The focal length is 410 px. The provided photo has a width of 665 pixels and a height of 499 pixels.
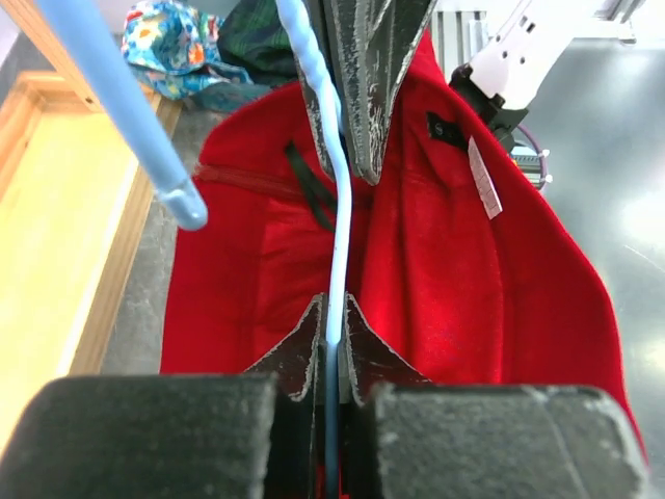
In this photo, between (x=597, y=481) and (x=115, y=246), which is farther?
(x=115, y=246)

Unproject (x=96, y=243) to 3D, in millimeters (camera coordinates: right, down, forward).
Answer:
(-322, -9, 536)

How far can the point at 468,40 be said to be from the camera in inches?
25.22

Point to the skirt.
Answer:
[447,270]

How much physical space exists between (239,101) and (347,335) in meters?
0.546

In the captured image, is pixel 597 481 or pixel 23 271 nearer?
pixel 597 481

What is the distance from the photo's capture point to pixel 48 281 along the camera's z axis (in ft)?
1.699

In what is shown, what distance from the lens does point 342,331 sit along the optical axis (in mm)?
105

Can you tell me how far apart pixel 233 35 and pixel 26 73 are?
0.325m

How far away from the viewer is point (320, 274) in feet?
0.779

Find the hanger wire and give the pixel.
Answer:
[335, 260]

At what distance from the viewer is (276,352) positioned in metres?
0.091

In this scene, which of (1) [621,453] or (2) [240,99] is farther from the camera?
(2) [240,99]

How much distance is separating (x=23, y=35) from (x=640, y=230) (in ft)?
3.373

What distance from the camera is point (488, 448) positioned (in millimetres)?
31

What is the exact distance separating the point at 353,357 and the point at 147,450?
2.34 inches

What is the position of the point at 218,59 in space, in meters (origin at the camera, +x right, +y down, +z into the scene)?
(-0.171, -0.272, 0.576)

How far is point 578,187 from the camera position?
0.532 metres

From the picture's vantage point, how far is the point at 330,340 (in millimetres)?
98
